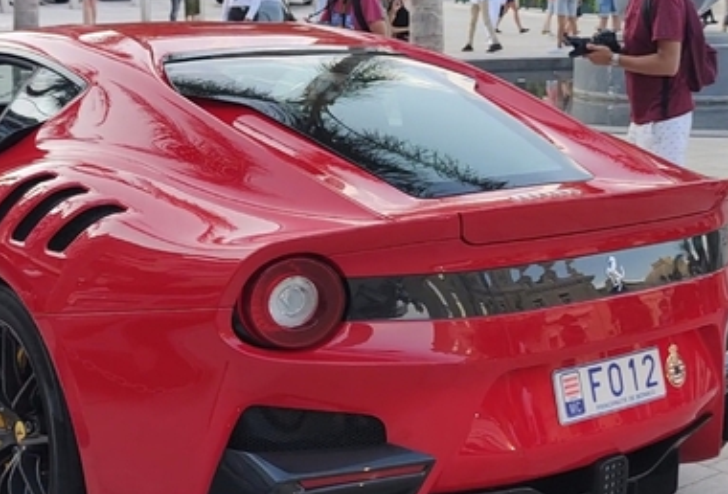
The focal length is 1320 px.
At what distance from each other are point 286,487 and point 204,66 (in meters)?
1.51

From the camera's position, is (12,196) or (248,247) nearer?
(248,247)

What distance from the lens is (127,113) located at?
3.57 meters

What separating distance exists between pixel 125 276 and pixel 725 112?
13.7 m

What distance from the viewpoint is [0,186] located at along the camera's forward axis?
3.61 m

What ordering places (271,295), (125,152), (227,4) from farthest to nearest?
(227,4) → (125,152) → (271,295)

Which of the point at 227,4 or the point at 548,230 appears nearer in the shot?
the point at 548,230

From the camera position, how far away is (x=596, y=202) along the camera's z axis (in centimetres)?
324

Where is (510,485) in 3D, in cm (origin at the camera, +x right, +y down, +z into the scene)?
(34, 56, 313)

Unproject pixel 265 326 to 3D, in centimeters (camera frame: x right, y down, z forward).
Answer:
(-21, 17, 284)

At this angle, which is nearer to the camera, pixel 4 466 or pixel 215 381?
pixel 215 381

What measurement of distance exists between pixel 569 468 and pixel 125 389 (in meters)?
1.09

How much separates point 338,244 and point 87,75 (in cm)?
128

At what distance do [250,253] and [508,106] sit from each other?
156 centimetres

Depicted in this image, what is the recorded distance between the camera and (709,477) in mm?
4480

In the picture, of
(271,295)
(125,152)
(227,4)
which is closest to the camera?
(271,295)

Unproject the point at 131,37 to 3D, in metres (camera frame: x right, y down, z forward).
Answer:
(-0.72, -0.65, 4.06)

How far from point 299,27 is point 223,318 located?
1.93 metres

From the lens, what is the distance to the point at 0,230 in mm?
3469

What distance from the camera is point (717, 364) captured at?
3603 mm

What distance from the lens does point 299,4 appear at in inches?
1525

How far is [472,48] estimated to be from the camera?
23612 millimetres

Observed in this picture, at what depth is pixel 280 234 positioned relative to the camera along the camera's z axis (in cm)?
289
